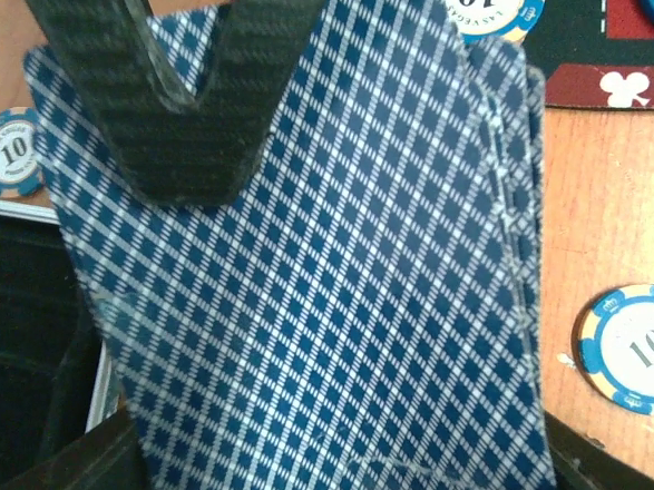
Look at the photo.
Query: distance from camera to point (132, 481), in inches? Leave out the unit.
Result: 3
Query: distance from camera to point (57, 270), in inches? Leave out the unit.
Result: 6
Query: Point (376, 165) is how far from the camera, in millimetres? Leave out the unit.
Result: 62
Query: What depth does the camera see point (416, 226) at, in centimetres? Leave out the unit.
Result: 6
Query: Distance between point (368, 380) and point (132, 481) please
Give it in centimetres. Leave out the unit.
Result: 4
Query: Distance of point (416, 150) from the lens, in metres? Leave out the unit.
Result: 0.06
